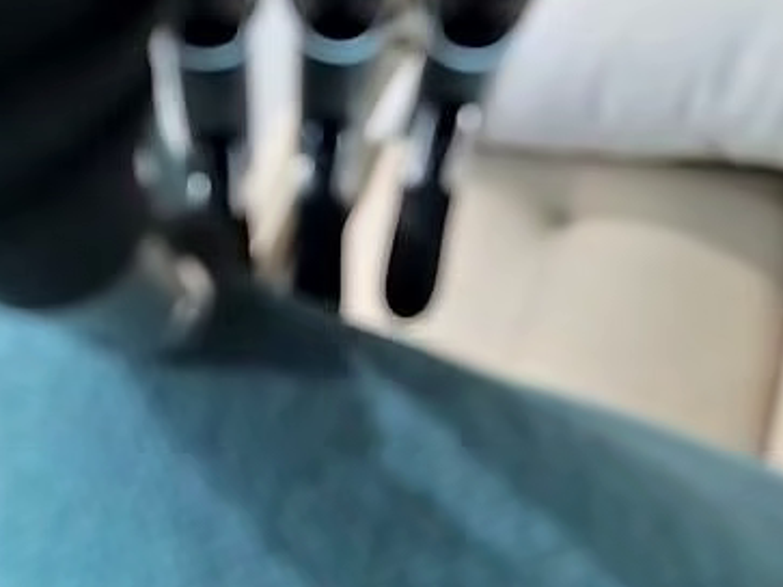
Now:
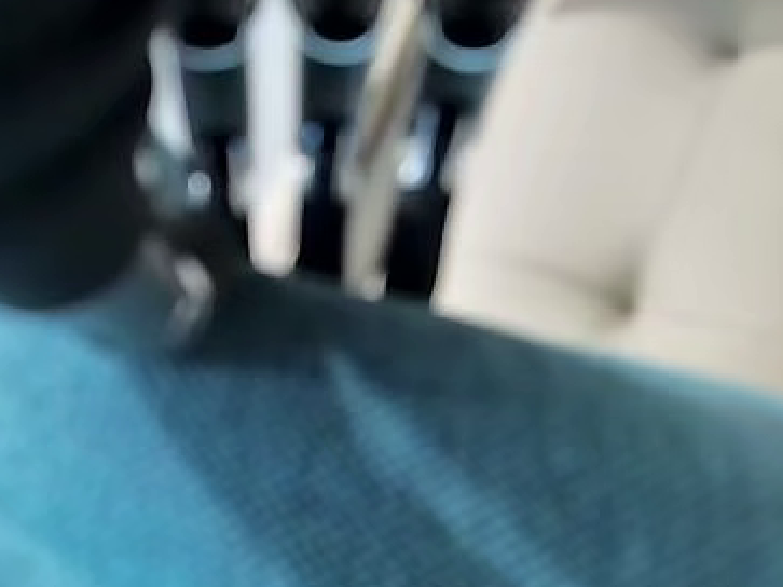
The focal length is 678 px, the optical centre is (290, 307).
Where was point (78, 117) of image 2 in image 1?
on the gripper
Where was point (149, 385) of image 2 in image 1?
moved
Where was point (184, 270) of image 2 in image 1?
on the gripper
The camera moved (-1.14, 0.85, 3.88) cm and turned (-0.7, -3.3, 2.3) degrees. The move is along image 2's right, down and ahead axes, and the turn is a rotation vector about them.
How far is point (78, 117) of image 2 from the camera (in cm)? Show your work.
In image 1: it moves with the camera, so can't triangulate
Estimated depth ~ 5.9 cm
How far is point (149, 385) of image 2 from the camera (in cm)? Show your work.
In image 1: it moved, so can't triangulate
Estimated depth ~ 9.0 cm
